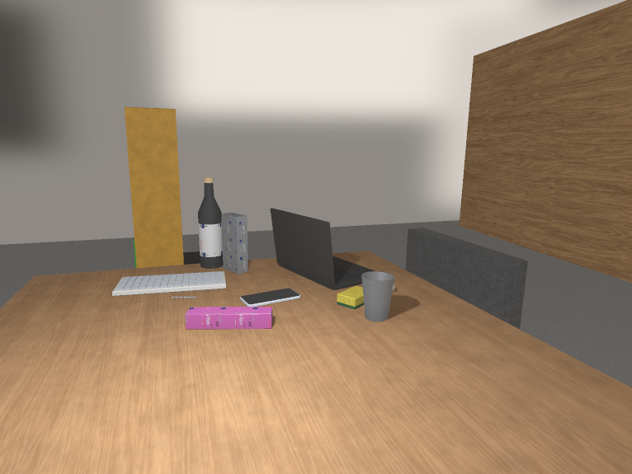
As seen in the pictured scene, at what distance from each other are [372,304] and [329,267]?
23.5cm

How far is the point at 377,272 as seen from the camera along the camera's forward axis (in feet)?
3.312

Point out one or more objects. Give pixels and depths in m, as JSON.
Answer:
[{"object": "box", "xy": [228, 317], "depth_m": 0.913}, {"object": "sponge", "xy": [351, 298], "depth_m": 1.043}, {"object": "bottle", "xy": [209, 228], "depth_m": 1.346}]

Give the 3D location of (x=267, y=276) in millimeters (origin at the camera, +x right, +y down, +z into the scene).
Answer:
(-153, 126, 1299)

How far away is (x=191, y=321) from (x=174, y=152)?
1649 millimetres

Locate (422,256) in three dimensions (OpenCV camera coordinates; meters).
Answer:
(0.666, 0.125, 2.587)

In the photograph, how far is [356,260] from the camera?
1.506 metres

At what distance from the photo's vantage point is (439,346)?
0.853 m

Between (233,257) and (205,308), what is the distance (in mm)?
396

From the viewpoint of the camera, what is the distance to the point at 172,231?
2.409m

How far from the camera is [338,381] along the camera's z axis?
2.365 feet

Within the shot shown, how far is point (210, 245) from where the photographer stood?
135.8 cm

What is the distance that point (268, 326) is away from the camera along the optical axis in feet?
3.024

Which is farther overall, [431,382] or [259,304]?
[259,304]

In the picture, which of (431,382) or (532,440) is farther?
(431,382)

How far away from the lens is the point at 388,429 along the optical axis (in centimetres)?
60.0

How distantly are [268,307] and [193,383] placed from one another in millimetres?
278
